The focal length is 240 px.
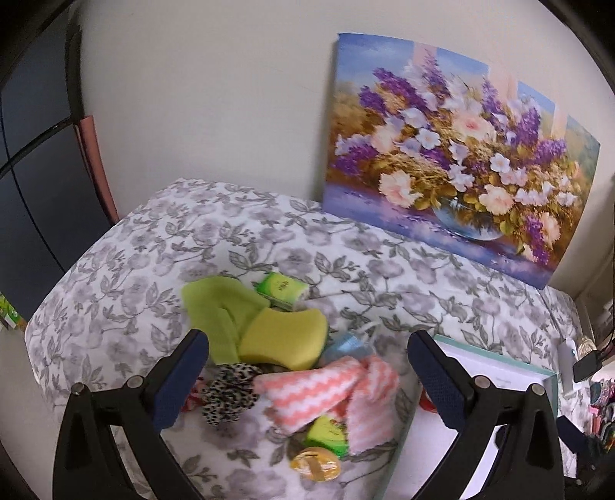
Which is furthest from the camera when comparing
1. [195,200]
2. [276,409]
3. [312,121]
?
[195,200]

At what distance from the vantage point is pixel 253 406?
0.788ft

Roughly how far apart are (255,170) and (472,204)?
0.530m

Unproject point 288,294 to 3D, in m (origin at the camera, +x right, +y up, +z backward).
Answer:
(-0.025, -0.042, -0.325)

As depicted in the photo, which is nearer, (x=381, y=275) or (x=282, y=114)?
(x=381, y=275)

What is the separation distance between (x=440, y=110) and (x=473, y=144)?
0.278ft

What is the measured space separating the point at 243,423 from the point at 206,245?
332mm

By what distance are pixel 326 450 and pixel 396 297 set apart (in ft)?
0.801

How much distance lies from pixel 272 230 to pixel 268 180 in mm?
201

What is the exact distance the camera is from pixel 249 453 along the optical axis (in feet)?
0.648

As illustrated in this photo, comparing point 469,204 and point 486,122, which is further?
point 469,204

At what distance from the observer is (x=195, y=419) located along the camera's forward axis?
0.219 metres

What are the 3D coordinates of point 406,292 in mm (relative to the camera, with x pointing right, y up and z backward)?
(161, -46, -355)

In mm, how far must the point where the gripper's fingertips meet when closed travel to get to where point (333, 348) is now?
160

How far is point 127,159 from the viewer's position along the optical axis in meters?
0.786

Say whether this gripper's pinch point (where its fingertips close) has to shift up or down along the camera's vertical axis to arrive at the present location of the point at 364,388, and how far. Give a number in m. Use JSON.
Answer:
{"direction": "down", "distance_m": 0.079}

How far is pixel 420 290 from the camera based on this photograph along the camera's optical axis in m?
0.366

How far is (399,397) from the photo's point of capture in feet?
0.812

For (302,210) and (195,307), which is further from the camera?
(302,210)

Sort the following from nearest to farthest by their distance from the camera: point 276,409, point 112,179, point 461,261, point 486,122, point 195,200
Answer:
1. point 276,409
2. point 486,122
3. point 461,261
4. point 195,200
5. point 112,179

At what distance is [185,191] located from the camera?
59.2 centimetres

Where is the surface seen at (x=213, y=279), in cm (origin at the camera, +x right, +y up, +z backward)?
(-14.3, -2.2, -34.0)

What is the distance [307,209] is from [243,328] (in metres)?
0.316

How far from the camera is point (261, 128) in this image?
1.653 ft

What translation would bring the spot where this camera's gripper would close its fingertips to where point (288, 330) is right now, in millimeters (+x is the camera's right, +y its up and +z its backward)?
(-20, -37, -120)

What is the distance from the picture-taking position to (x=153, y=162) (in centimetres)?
72.6

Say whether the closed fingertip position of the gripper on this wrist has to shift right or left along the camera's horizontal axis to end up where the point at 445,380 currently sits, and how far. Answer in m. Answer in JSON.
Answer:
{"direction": "right", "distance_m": 0.052}
